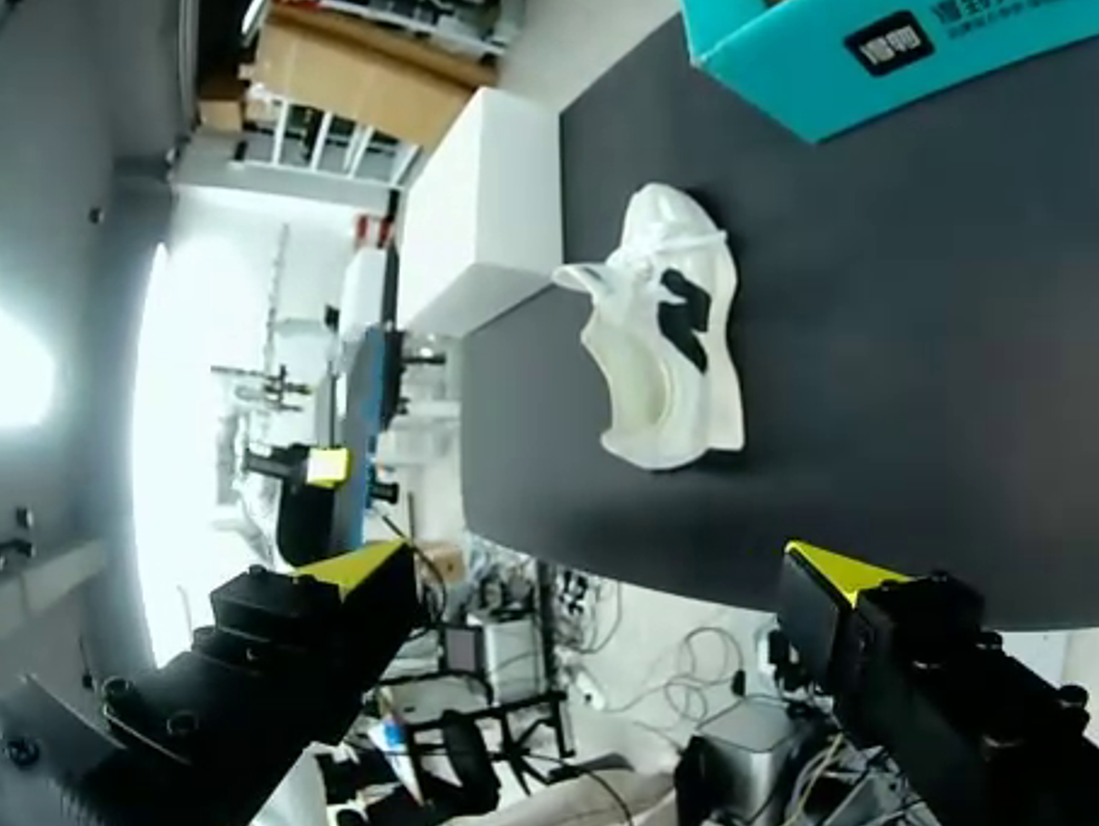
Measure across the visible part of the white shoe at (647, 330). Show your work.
Physical size ≈ 13.8 cm
Edges: (587, 348), (729, 307)
Size in pixels = √((729 - 587)² + (348 - 307)²) = 148 px
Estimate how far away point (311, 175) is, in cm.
420.9
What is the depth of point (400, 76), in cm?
284.3
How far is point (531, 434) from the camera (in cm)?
76.6
